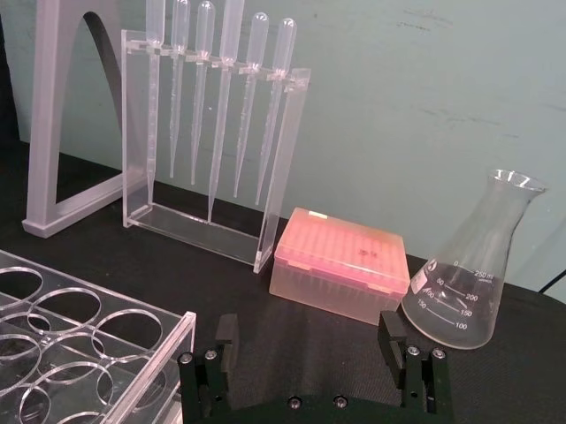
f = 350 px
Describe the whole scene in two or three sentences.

Lab equipment is arranged on a black surface in front of a pale grey-green wall. A clear stand holding plastic pipettes is at the back beside a pale frame, with a pink-lidded box and an empty conical flask to its right. A clear rack with round holes is at the lower left, and black gripper jaws reach in from the bottom edge.

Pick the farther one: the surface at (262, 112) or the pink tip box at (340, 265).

the surface at (262, 112)

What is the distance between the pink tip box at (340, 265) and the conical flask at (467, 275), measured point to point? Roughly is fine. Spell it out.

four inches

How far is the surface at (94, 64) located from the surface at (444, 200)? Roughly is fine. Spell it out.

thirty-one inches

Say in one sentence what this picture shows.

A robot gripper faces a black surface holding laboratory items, including plastic pipettes in a stand, a pink-lidded box, a glass flask and a clear rack with round holes.

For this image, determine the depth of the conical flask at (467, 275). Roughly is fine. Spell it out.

eleven inches

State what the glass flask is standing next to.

The glass flask is next to the box with the pink lid.

